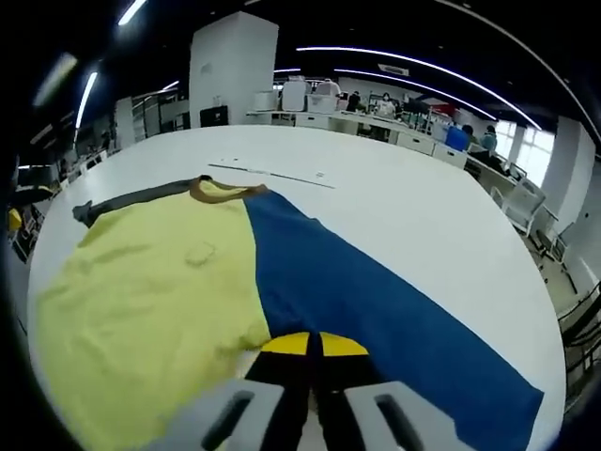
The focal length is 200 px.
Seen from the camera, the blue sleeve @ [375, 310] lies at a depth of 137 millimetres.
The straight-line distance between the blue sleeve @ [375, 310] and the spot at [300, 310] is 56 millimetres.
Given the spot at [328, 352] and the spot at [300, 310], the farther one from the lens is the spot at [300, 310].
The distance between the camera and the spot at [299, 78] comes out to 1723 millimetres.
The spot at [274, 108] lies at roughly 2057 millimetres from the camera.
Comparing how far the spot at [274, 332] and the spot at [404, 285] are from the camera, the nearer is the spot at [274, 332].
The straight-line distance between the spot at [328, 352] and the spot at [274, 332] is 46 millimetres.
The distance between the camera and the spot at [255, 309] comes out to 129 millimetres.
